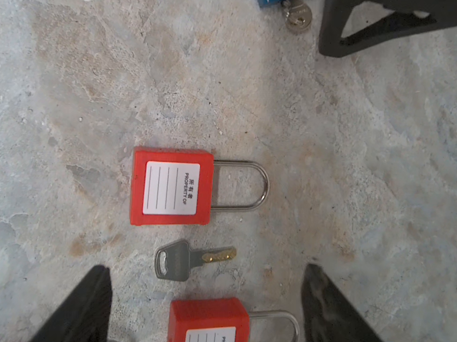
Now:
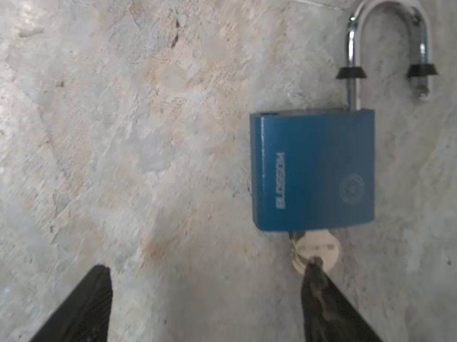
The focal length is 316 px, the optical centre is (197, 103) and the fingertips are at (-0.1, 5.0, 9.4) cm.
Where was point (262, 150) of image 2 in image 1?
out of view
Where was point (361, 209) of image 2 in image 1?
out of view
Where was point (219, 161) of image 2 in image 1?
out of view
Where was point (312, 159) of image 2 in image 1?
out of view
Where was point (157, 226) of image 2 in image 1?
[203, 23]
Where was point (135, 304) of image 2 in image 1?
[200, 74]
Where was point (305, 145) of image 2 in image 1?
out of view
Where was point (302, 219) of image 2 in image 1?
out of view
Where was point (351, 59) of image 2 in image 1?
out of view
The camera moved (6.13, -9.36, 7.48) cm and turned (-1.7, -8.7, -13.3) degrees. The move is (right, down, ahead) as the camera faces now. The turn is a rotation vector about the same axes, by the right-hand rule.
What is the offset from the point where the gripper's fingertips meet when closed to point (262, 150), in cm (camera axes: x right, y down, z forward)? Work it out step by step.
In image 1: out of view, so can't triangulate
Estimated depth ≈ 11.0 cm
Right of the camera = (x - centre x) · depth / focal length = (262 - 197) · 11.0 / 316 = 2.3 cm
Down from the camera = (y - centre y) · depth / focal length = (150 - 103) · 11.0 / 316 = 1.6 cm
Offset = (right, down, depth) - fingertips = (2.3, 1.6, 11.0) - (-0.1, 5.0, 9.4) = (2.4, -3.4, 1.6) cm
Between the fingers? no
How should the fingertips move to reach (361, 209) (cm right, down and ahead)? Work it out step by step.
In image 1: out of view, so can't triangulate
Estimated depth ≈ 11.3 cm
Right of the camera ≈ 5.9 cm
Down from the camera ≈ 3.5 cm
Offset = (right, down, depth) - fingertips = (5.9, 3.5, 11.3) - (-0.1, 5.0, 9.4) = (6.0, -1.5, 1.9) cm
Between the fingers? no
